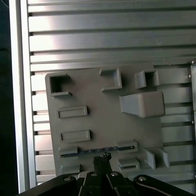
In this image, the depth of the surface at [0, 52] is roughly 1.110 m.
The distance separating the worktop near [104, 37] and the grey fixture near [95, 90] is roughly 0.111 m.
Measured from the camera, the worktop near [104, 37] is 0.329 m away.
